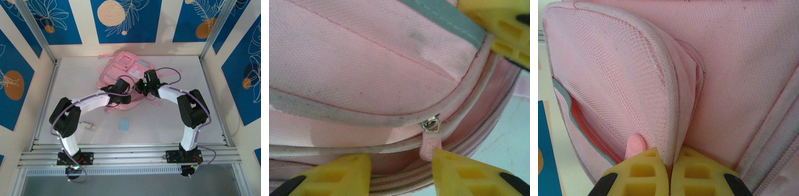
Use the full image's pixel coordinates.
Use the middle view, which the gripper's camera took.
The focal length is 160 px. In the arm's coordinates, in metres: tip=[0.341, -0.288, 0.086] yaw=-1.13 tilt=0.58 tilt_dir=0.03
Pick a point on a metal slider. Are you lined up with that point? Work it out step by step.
Metal slider: at (432, 124)
Where the gripper would land: (400, 155)
Gap right in the image: about 0.014 m
Gap up in the image: about 0.020 m
Image right, in the arm's axes = (cos(yaw), sin(yaw)) = (cos(-1.13), sin(-1.13)) = (0.427, -0.904)
Image up, in the arm's axes = (-sin(yaw), cos(yaw)) = (0.904, 0.427)
Move = gap right * image right + gap up * image up = 0.014 * (0.427, -0.904) + 0.020 * (0.904, 0.427) = (0.024, -0.004) m
Goal = tip + move = (0.341, -0.288) + (0.024, -0.004) = (0.365, -0.292) m
Distance to move = sqrt(0.024^2 + (-0.004)^2) = 0.024 m
Lined up (within 0.02 m)? 0.024 >= 0.02, so no
